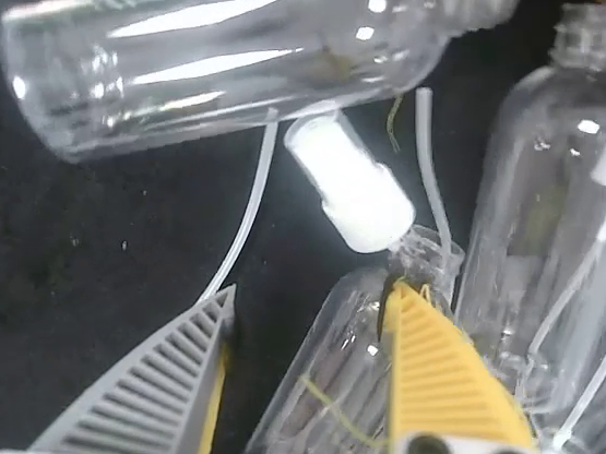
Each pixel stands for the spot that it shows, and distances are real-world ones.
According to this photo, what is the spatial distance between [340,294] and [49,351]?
107 millimetres

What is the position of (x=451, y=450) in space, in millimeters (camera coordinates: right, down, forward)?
(23, 35, 78)

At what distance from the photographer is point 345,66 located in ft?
0.38

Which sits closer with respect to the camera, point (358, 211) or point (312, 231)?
point (358, 211)

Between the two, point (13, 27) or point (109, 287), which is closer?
point (13, 27)

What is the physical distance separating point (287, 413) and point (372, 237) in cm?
8.3

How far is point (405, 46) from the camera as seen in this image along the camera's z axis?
0.383 feet

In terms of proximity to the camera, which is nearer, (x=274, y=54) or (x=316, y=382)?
(x=274, y=54)

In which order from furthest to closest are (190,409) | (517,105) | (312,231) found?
1. (312,231)
2. (517,105)
3. (190,409)

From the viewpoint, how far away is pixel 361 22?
0.372 feet

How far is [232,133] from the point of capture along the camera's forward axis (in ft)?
0.50

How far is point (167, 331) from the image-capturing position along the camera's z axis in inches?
4.31

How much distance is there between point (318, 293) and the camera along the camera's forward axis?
0.18 meters

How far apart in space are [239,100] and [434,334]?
0.07m

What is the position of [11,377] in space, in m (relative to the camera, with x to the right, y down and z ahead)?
(-0.108, 0.056, 0.181)

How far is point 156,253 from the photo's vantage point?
167 mm

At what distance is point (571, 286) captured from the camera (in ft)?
0.48

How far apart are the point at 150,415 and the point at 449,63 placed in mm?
125

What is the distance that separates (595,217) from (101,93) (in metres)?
0.13

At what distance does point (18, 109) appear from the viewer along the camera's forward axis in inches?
5.82

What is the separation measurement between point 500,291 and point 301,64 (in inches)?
3.70

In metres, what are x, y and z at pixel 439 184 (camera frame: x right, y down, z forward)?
(0.045, -0.014, 0.163)

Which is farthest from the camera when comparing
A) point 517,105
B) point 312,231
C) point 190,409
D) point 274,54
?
point 312,231
